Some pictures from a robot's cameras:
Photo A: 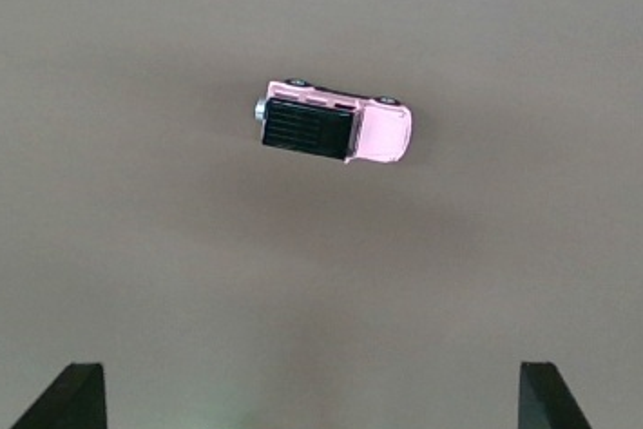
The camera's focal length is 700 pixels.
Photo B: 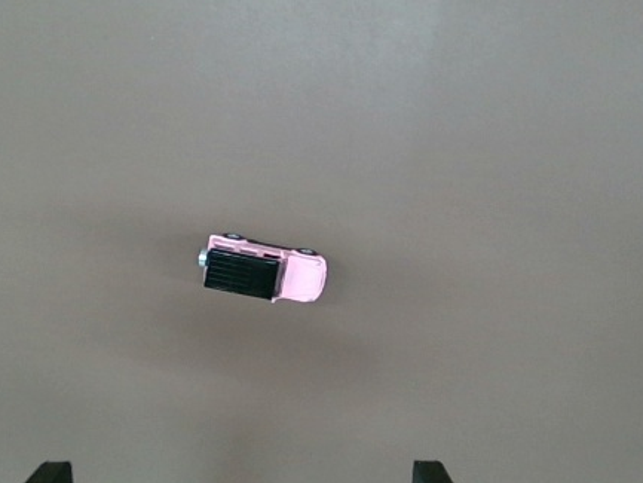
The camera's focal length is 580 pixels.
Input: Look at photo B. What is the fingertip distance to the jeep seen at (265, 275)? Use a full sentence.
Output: Measured from the fingertips, the jeep seen at (265, 275) is 0.413 meters away.
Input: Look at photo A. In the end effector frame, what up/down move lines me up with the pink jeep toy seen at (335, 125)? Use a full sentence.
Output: In the wrist view, the vertical jog that puts the tool tip in line with the pink jeep toy seen at (335, 125) is 0.016 meters up.
